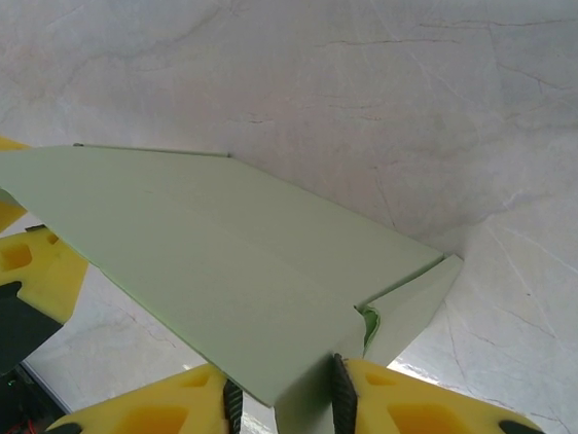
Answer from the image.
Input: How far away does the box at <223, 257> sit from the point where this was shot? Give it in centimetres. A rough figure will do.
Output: about 12 cm
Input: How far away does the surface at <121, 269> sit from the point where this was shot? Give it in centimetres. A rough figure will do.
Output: about 10 cm
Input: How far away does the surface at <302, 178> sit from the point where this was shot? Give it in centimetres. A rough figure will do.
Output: about 23 cm
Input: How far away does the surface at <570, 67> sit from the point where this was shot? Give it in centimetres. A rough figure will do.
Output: about 16 cm
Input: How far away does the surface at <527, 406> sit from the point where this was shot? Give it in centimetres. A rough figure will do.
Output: about 18 cm
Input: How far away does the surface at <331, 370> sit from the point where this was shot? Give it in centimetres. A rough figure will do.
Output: about 9 cm
